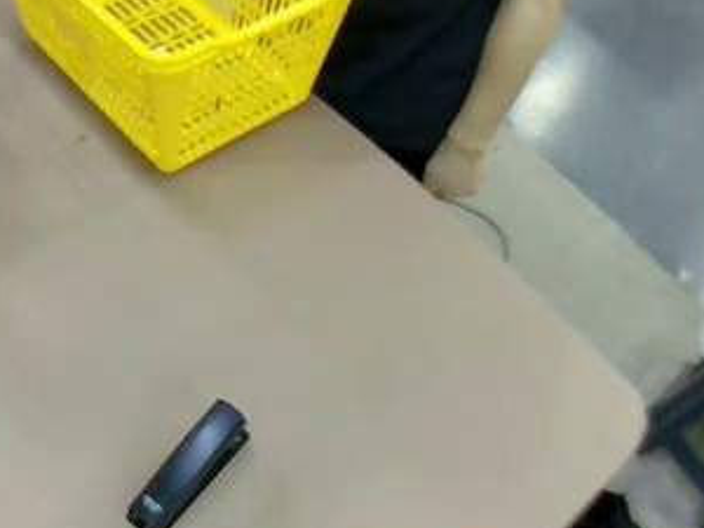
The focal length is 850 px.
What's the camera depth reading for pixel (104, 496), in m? about 0.634 meters
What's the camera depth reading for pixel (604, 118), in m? about 2.418 meters
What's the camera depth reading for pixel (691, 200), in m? about 2.314 meters
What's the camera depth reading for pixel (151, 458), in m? about 0.660 meters
